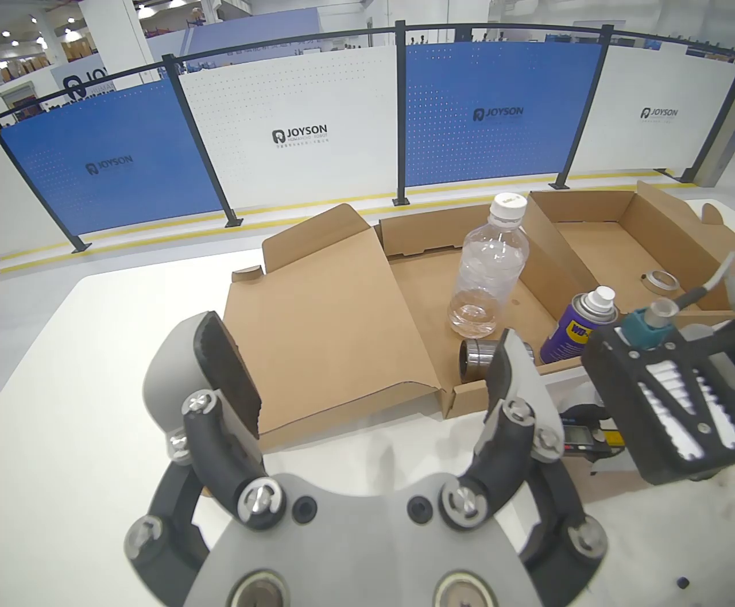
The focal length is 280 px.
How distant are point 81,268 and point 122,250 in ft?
1.129

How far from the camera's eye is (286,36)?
176.0 cm

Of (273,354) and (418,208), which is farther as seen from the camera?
(418,208)

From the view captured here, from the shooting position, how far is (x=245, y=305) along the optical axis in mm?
436

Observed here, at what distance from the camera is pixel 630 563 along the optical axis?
199mm

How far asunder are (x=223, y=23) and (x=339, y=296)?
2.566 meters

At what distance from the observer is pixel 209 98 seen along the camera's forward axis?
5.621 ft

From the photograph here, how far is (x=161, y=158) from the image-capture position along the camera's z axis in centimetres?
192.6

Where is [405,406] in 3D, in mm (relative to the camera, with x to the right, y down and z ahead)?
(51, 107, 317)

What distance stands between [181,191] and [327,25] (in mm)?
1605

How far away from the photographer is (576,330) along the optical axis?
0.908ft

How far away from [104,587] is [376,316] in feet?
1.233

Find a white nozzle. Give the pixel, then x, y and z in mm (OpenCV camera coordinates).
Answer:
(603, 298), at (232, -16, 253)

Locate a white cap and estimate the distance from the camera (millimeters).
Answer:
[509,207], 245 millimeters

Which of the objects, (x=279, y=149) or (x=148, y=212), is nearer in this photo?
(x=279, y=149)

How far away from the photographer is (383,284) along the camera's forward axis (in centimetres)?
36.5

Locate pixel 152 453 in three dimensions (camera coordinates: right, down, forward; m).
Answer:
(-0.239, 0.159, 0.301)

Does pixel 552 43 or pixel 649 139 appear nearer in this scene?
pixel 552 43

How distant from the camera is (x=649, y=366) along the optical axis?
4.23 inches
